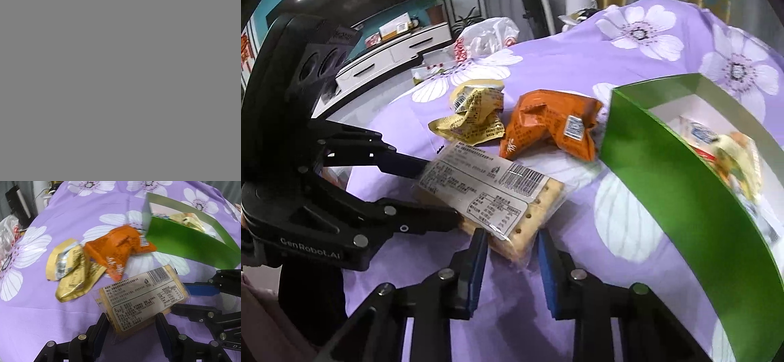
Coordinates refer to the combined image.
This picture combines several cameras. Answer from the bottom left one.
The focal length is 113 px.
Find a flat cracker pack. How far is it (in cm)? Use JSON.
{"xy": [143, 294], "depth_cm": 11.9}
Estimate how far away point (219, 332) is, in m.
0.076
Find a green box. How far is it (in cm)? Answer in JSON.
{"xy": [189, 247], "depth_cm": 18.9}
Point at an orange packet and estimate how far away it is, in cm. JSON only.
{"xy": [119, 248], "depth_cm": 14.2}
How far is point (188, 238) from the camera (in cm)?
17.2
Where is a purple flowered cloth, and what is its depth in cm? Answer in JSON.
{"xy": [90, 210], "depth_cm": 25.3}
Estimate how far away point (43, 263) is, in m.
0.145
